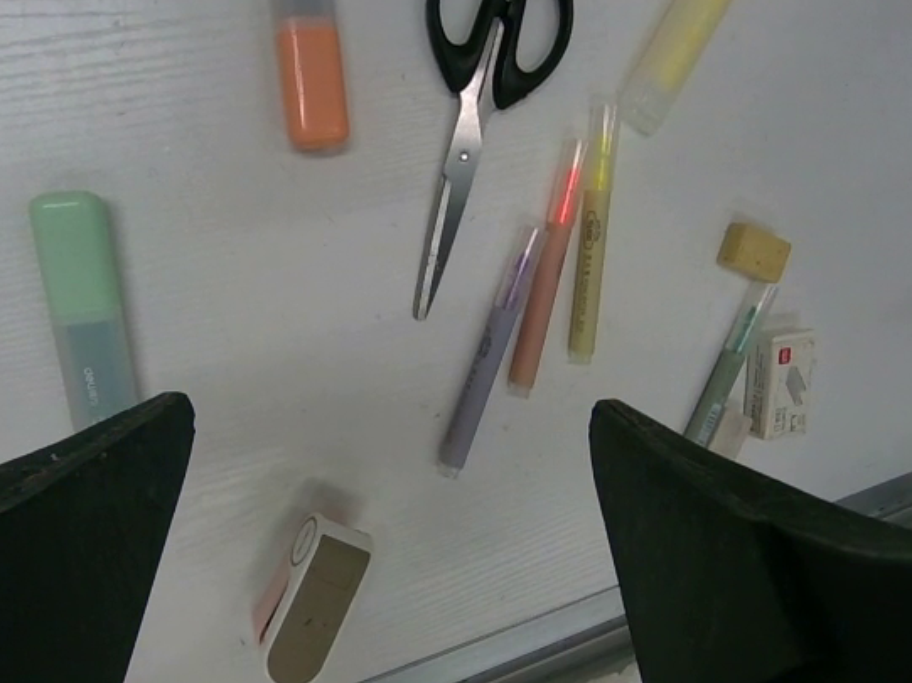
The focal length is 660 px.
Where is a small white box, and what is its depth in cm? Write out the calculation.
Position in the image: (783, 358)
Edge pixels: (776, 438), (783, 330)
Apparent size = sqrt((783 - 776)^2 + (438 - 330)^2) = 108 px
Actual size ≈ 5.9 cm
Depth = focal length * actual size / apparent size = 660 * 5.9 / 108 = 36.1 cm
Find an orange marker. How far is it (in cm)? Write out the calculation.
Position in the image: (326, 96)
Edge pixels: (275, 36), (336, 29)
Apparent size = sqrt((336 - 275)^2 + (36 - 29)^2) = 61 px
Actual size ≈ 2.2 cm
Depth = focal length * actual size / apparent size = 660 * 2.2 / 61 = 23.8 cm
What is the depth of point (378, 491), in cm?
29.7
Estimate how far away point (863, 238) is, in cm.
36.2
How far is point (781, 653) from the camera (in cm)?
7.2
